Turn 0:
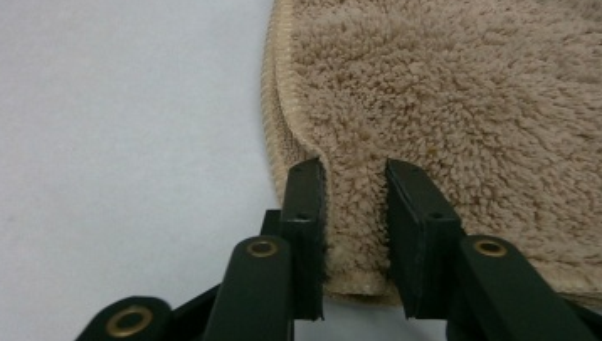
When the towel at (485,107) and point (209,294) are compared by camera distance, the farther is the towel at (485,107).
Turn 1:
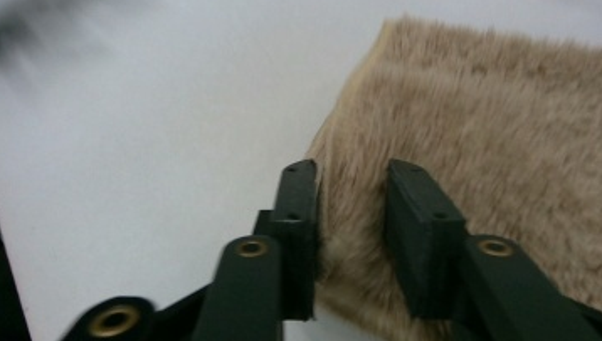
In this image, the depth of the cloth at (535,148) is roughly 12.1 cm.
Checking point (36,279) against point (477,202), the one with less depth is point (477,202).
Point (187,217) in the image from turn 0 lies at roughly 11.7 cm from the camera.
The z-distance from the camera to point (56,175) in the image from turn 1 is 21.1 cm.
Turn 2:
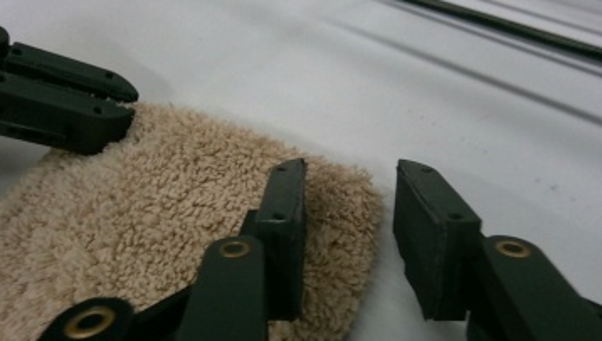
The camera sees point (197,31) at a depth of 17.5 cm.
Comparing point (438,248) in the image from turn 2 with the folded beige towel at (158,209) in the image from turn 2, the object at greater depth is the folded beige towel at (158,209) in the image from turn 2.
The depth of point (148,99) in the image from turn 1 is 22.2 cm.
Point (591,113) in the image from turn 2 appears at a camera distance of 11.5 cm.
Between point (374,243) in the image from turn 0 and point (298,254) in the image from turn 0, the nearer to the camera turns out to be point (298,254) in the image from turn 0.
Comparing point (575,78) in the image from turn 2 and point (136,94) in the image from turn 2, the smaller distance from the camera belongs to point (575,78) in the image from turn 2.
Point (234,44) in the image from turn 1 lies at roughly 22.6 cm from the camera.
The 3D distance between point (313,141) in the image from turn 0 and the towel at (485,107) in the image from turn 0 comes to 5.3 cm.
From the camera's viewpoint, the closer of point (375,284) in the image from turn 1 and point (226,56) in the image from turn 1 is point (375,284) in the image from turn 1.
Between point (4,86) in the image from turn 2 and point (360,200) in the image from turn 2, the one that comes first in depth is point (360,200) in the image from turn 2.
